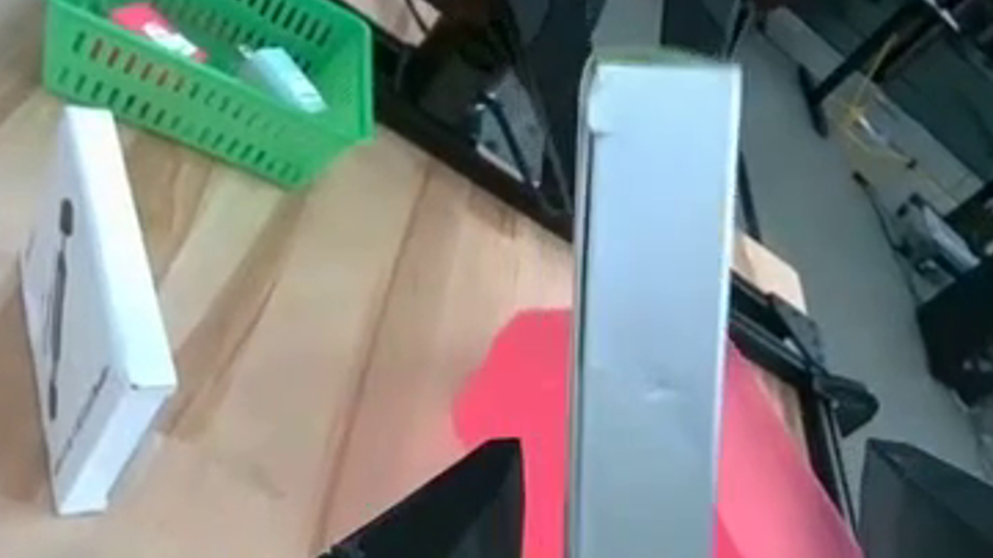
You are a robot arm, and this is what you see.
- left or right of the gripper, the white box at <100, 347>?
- left
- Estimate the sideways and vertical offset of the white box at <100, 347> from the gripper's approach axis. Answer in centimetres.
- left by 17 cm, down by 5 cm
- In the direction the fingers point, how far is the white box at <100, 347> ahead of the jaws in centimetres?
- 16 cm
